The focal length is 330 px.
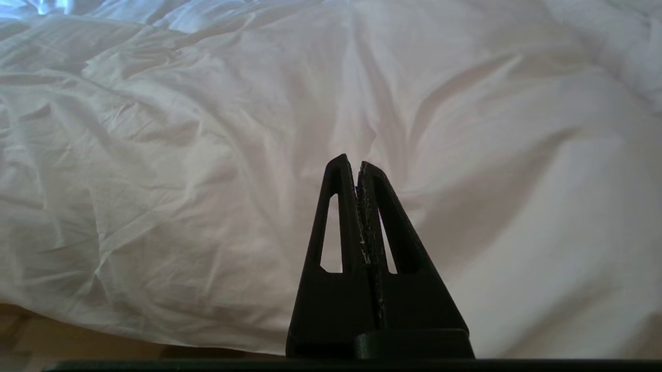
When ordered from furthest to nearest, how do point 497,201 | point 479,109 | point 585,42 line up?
point 585,42 → point 479,109 → point 497,201

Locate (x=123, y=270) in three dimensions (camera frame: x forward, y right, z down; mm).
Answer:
(371, -229, 88)

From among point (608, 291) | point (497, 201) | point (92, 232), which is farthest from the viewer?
point (92, 232)

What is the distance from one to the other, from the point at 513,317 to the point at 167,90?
0.453 meters

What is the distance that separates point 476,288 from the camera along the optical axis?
237 mm

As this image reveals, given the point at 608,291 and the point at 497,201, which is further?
the point at 497,201

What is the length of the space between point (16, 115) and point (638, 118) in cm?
64.7

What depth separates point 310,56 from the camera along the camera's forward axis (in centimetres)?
50.0

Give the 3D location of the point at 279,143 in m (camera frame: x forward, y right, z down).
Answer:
(0.362, -0.056, -0.049)

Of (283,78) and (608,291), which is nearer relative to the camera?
(608,291)

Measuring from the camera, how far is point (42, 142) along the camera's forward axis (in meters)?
0.392

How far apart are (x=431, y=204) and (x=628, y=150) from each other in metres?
0.150

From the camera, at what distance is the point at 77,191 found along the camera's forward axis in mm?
380

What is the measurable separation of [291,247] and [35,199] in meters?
0.305

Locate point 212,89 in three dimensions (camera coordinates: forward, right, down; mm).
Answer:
(441, -155, -131)

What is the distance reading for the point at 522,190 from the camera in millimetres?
257

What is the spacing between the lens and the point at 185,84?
453 mm

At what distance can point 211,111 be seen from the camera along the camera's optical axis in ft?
1.322

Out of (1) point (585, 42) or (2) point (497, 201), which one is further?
(1) point (585, 42)

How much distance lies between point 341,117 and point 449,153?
0.473ft

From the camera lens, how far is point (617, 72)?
462 mm

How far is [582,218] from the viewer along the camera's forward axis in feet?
0.762

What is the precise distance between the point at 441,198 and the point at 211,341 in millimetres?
316
